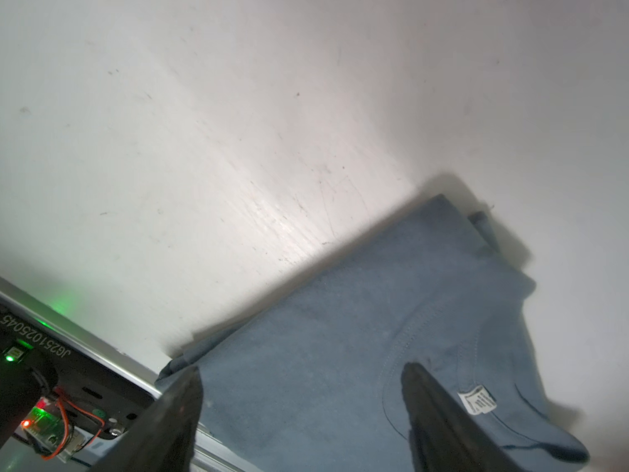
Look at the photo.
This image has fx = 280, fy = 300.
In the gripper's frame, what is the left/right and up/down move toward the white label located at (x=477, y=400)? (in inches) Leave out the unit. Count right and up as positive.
(4.5, -3.8)
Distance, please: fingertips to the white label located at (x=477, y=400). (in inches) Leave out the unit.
6.3
